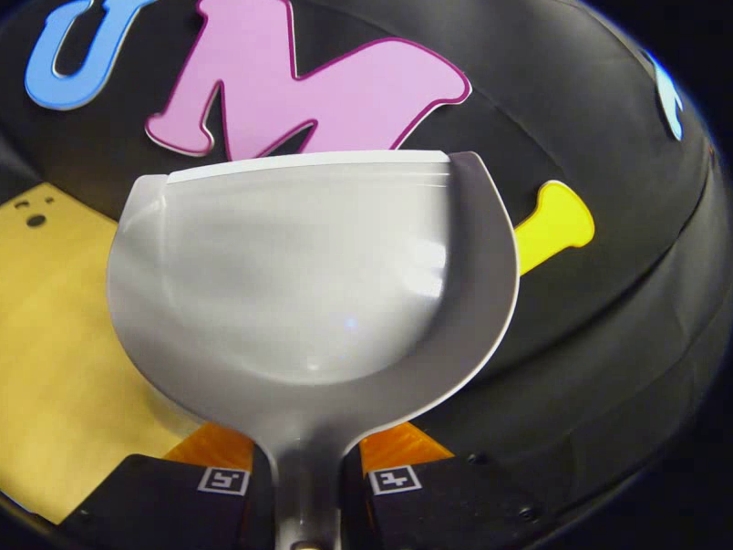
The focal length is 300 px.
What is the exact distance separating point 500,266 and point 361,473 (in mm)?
114

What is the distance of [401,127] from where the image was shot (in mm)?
272

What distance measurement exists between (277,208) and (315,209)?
21mm

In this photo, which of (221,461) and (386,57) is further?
(386,57)

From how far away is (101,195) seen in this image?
37.5 centimetres

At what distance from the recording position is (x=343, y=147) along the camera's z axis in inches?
11.48

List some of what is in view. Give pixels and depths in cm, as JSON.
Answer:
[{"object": "grey dustpan", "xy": [308, 280], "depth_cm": 14.9}]

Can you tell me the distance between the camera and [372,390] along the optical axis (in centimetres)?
12.4

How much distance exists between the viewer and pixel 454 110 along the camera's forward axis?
0.255m

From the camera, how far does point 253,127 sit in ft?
0.907

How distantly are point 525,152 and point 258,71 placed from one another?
12.61 inches

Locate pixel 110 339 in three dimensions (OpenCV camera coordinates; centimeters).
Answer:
(-40.2, 12.7, 32.4)

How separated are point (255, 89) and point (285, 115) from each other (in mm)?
50

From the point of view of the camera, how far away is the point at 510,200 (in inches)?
12.97

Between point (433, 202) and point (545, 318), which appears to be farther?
point (545, 318)

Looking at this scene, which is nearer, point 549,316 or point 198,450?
point 198,450

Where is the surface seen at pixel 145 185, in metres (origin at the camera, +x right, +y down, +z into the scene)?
(-0.126, -0.061, 0.127)

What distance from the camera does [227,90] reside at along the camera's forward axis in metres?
0.239
